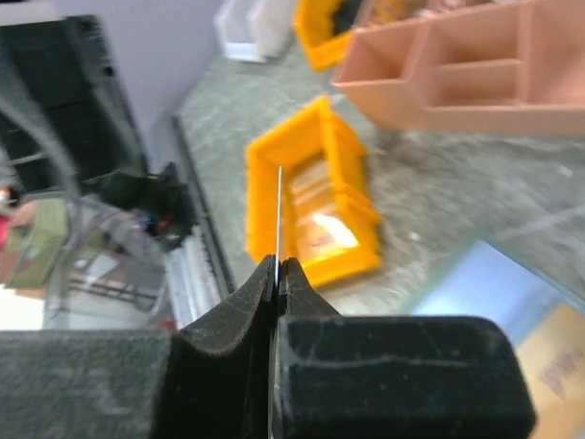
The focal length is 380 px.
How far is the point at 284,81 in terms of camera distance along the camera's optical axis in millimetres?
595

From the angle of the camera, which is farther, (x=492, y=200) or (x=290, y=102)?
(x=290, y=102)

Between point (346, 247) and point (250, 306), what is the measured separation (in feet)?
0.874

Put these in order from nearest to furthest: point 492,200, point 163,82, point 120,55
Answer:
point 492,200, point 120,55, point 163,82

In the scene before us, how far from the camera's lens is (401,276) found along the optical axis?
1.165 feet

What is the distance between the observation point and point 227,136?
651mm

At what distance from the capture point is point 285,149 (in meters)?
0.450

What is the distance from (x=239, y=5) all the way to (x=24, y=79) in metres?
0.528

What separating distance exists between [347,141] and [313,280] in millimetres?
149

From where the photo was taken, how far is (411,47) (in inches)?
14.22

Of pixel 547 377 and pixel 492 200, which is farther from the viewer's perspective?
pixel 492 200

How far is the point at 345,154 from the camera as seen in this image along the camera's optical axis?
1.257ft

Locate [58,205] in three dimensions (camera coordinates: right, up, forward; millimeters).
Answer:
(-658, 40, 1058)

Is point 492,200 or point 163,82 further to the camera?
point 163,82

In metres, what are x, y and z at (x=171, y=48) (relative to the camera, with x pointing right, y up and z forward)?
(-0.252, 0.355, 0.781)

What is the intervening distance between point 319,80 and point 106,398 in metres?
0.553

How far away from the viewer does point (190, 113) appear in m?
0.782

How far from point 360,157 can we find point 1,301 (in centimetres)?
179.2

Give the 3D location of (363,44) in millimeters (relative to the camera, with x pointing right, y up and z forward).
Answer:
(73, 180, 386)

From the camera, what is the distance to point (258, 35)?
1.924 feet

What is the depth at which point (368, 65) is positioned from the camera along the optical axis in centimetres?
39.6

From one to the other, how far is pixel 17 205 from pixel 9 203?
0.085ft

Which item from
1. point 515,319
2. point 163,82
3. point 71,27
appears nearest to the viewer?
point 71,27
